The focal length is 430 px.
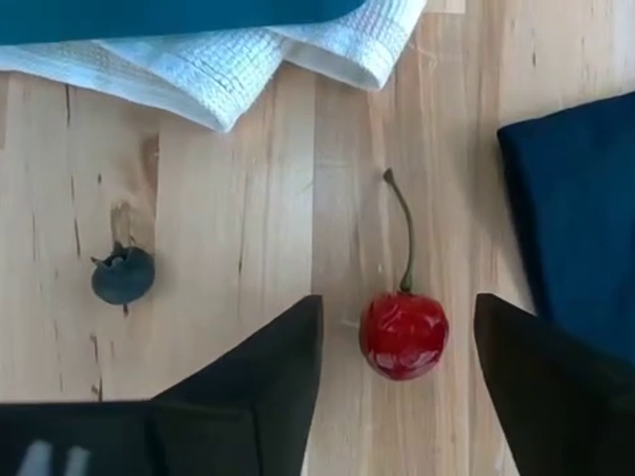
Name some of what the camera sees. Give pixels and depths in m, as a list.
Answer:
- red cherry (405, 332): 0.102 m
- dark berry (125, 277): 0.115 m

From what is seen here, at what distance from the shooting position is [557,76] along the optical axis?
0.386 ft

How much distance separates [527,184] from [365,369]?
2.62 inches

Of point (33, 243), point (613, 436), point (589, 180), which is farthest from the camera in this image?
point (33, 243)

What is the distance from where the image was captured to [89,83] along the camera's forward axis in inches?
5.02

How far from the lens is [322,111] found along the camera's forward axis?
12.4 centimetres

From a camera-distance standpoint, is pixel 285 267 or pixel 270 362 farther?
pixel 285 267

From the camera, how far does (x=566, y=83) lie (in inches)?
4.61

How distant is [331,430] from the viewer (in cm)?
11.6

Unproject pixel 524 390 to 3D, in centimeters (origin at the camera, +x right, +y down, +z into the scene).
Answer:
(3.9, 2.9, 7.6)

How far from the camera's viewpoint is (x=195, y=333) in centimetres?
12.2

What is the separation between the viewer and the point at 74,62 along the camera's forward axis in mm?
125

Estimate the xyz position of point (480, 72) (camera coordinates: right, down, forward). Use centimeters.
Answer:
(4.7, -4.8, 12.0)

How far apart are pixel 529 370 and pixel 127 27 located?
11.5 cm

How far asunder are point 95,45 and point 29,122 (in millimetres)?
31

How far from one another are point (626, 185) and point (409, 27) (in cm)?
7.1

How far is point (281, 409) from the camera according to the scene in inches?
2.78

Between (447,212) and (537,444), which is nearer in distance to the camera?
(537,444)
